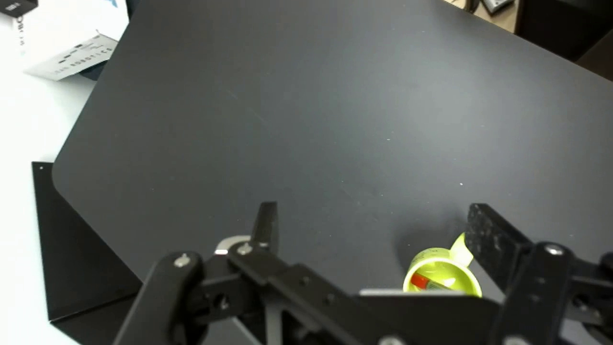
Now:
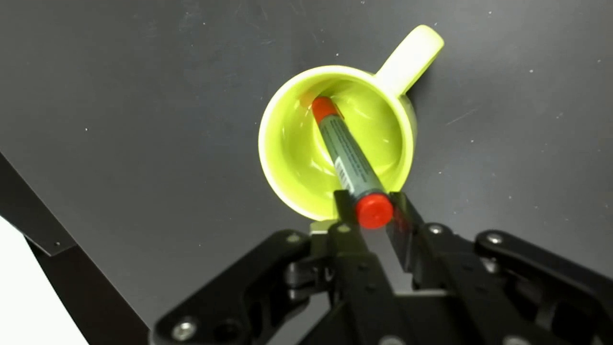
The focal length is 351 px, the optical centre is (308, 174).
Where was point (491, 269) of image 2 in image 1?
on the gripper
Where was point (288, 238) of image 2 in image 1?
on the gripper
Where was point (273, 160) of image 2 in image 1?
hidden
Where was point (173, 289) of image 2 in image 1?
out of view
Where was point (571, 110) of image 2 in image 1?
hidden
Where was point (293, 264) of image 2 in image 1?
on the gripper
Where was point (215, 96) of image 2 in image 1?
[341, 273]
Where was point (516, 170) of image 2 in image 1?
hidden
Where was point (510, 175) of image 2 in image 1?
hidden
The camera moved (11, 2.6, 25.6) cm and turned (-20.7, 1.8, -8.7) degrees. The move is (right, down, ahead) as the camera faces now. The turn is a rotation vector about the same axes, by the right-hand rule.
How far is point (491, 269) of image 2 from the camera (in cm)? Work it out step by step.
In image 1: it moves with the camera, so can't triangulate
Depth by eye: about 11.5 cm
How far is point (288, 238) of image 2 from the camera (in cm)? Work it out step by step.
In image 1: it moves with the camera, so can't triangulate
Depth by eye: about 11.9 cm
